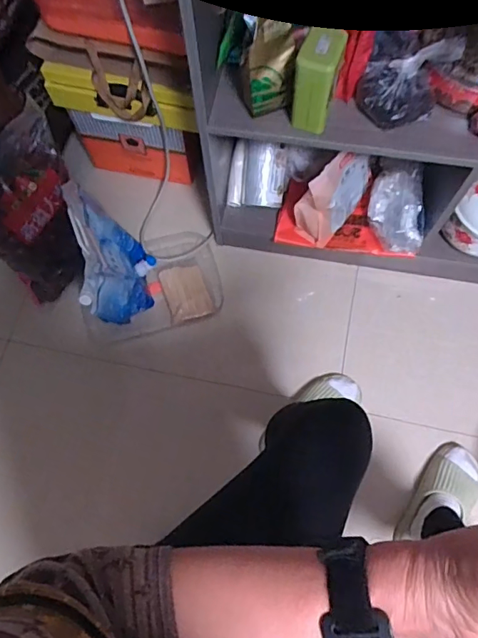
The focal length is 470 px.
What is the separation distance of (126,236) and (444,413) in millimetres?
823

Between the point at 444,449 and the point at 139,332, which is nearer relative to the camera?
the point at 444,449

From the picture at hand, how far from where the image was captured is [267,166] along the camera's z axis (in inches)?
40.40

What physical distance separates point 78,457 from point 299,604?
36.40 inches

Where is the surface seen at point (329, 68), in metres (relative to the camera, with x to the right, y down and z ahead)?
(0.129, -0.356, 0.673)

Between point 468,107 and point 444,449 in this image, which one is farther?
point 444,449

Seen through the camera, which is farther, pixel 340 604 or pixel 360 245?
pixel 360 245

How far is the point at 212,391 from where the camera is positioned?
3.724ft

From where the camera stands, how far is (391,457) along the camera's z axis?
3.311 ft

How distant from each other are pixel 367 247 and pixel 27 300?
79.6 centimetres

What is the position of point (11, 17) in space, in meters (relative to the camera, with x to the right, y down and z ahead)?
(-0.435, -0.576, 0.904)

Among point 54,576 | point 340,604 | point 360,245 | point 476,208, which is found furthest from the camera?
point 360,245

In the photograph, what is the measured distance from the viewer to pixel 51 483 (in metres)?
1.046

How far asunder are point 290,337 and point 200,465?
0.368m

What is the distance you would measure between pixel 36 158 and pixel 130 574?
945 mm

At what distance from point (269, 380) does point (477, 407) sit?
465mm

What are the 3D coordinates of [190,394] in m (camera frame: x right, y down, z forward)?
(-0.116, 0.179, 1.127)

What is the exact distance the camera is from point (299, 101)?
29.05 inches

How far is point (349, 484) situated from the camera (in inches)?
21.61

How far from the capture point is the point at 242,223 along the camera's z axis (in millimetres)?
1103

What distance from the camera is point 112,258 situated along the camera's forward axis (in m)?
1.020

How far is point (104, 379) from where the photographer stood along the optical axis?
43.98 inches

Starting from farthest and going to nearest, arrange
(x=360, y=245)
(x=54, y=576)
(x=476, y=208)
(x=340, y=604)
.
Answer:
1. (x=360, y=245)
2. (x=476, y=208)
3. (x=54, y=576)
4. (x=340, y=604)
